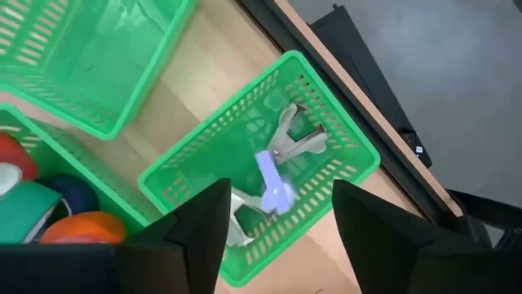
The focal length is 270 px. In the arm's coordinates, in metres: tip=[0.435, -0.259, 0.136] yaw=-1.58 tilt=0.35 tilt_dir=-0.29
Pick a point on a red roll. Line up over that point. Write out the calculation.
Red roll: pixel (15, 156)
Where the gripper would land: (258, 165)
Gap right in the picture ≈ -0.167 m
Gap up in the picture ≈ 0.010 m
Picture right, in the arm's axes = (cos(yaw), sin(yaw)) = (cos(-1.58), sin(-1.58)) = (-0.009, -1.000)
Picture up, in the arm's axes = (-sin(yaw), cos(yaw)) = (1.000, -0.009)
Move = gap right · picture right + gap up · picture up = -0.167 · (-0.009, -1.000) + 0.010 · (1.000, -0.009) = (0.012, 0.167) m
New position = tip + move = (0.435, -0.259) + (0.012, 0.167) = (0.447, -0.092) m
Length of the move = √(0.012² + 0.167²) = 0.167 m
Already lined up (within 0.02 m)? 0.167 ≥ 0.02, so no
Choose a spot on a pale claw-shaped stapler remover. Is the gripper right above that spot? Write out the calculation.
Pale claw-shaped stapler remover: pixel (287, 148)
Where the gripper would land: (258, 165)
Gap right in the picture ≈ 0.029 m
Gap up in the picture ≈ 0.013 m
Picture right, in the arm's axes = (cos(yaw), sin(yaw)) = (cos(-1.58), sin(-1.58)) = (-0.009, -1.000)
Picture up, in the arm's axes = (-sin(yaw), cos(yaw)) = (1.000, -0.009)
Move = gap right · picture right + gap up · picture up = 0.029 · (-0.009, -1.000) + 0.013 · (1.000, -0.009) = (0.013, -0.029) m
New position = tip + move = (0.435, -0.259) + (0.013, -0.029) = (0.448, -0.288) m
Length of the move = √(0.013² + (-0.029)²) = 0.032 m
Lined up (within 0.02 m)? 0.032 ≥ 0.02, so no
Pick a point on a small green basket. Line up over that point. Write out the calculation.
Small green basket: pixel (210, 156)
Where the gripper would land: (258, 165)
Gap right in the picture ≈ -0.042 m
Gap up in the picture ≈ 0.007 m
Picture right, in the arm's axes = (cos(yaw), sin(yaw)) = (cos(-1.58), sin(-1.58)) = (-0.009, -1.000)
Picture up, in the arm's axes = (-sin(yaw), cos(yaw)) = (1.000, -0.009)
Move = gap right · picture right + gap up · picture up = -0.042 · (-0.009, -1.000) + 0.007 · (1.000, -0.009) = (0.007, 0.042) m
New position = tip + move = (0.435, -0.259) + (0.007, 0.042) = (0.442, -0.217) m
Length of the move = √(0.007² + 0.042²) = 0.043 m
Already lined up (within 0.02 m)? 0.043 ≥ 0.02, so no
